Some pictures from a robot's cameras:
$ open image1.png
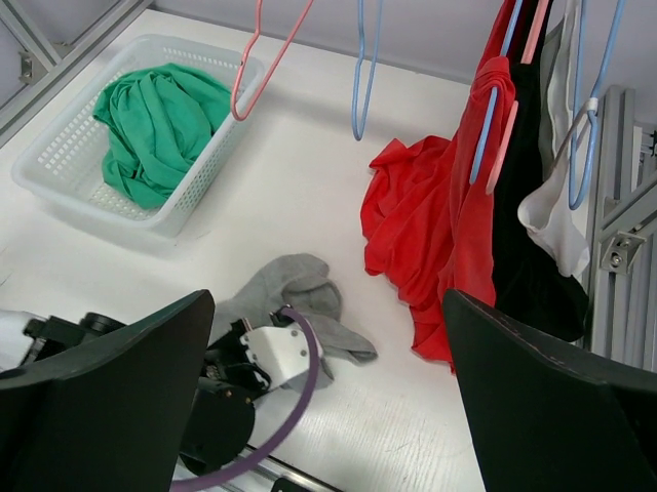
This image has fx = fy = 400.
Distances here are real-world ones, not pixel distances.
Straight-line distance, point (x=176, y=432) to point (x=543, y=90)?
0.477 metres
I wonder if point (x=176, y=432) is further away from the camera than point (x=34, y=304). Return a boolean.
false
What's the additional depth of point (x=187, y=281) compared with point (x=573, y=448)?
0.519 metres
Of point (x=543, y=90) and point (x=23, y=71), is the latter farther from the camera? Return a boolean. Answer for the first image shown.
true
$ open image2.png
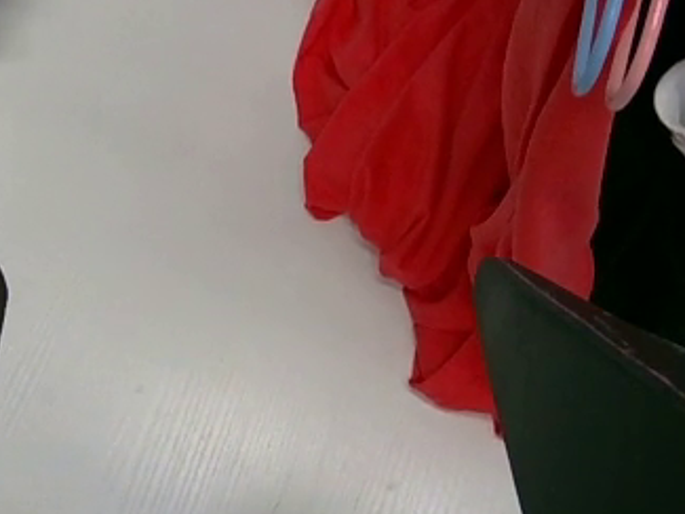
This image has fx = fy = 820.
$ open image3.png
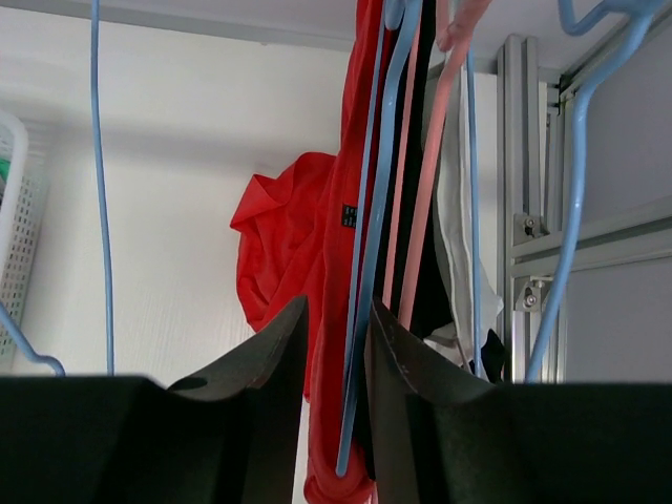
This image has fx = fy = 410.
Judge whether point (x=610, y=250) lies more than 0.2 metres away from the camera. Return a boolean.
true
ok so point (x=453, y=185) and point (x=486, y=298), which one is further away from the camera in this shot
point (x=486, y=298)
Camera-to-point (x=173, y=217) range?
0.518 metres
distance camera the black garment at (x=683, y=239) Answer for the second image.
0.515 metres
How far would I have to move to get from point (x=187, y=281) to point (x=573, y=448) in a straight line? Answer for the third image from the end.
0.577 metres
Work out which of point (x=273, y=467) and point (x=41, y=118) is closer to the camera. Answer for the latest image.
point (x=273, y=467)
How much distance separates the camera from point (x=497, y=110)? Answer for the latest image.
0.567 metres
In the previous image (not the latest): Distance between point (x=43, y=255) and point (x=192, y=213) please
0.102 metres
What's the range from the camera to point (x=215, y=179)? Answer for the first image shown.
0.672 metres
